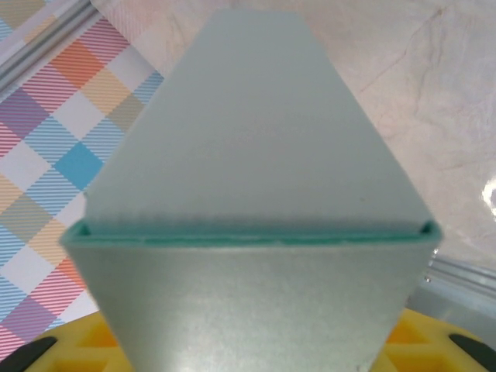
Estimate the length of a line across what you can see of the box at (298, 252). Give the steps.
Actual span ≈ 5.7 cm
Edge pixels: (129, 131), (396, 322)
Apparent span = sqrt((396 - 129)^2 + (322 - 131)^2) = 328 px
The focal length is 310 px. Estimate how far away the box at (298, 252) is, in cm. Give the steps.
Distance = focal length * actual span / apparent span = 310 * 5.7 / 328 = 5.4 cm
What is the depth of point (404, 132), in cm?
26.4
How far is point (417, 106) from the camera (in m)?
0.230
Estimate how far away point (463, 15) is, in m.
0.160
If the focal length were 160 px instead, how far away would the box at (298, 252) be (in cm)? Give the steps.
Distance = focal length * actual span / apparent span = 160 * 5.7 / 328 = 2.8 cm
